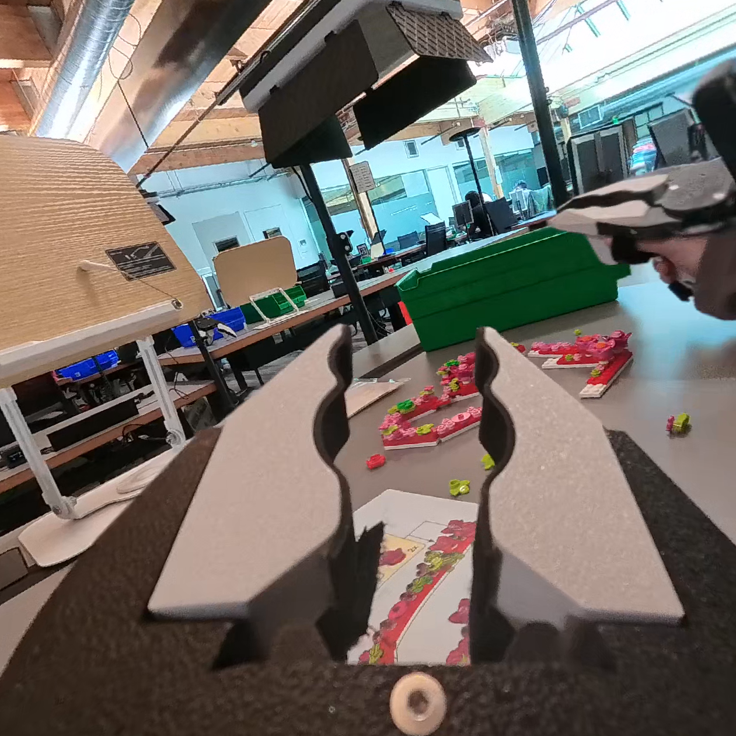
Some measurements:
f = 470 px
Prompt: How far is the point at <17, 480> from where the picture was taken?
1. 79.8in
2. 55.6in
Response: 2

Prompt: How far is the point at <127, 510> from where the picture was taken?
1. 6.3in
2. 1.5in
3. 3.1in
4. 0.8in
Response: 3

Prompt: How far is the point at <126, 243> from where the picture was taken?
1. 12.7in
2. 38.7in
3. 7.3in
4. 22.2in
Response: 4

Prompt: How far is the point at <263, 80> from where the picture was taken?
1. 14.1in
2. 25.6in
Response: 2

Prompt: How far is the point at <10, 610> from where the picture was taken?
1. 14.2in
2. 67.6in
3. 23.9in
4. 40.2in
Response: 1

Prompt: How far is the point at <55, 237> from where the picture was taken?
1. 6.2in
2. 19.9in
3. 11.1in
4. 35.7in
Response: 2

